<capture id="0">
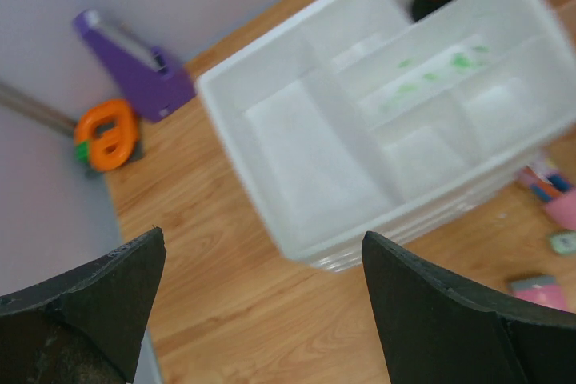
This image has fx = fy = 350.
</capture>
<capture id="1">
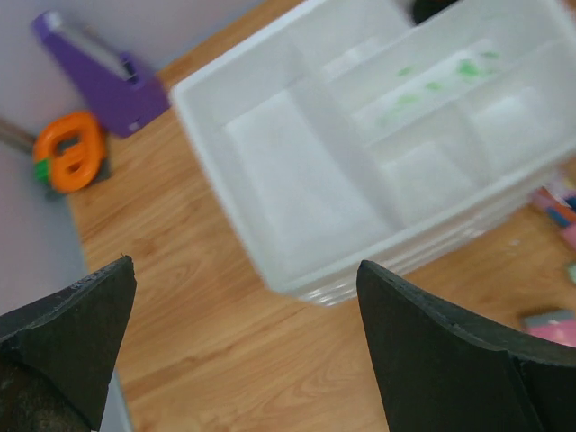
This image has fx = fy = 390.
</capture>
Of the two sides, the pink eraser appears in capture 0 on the right.
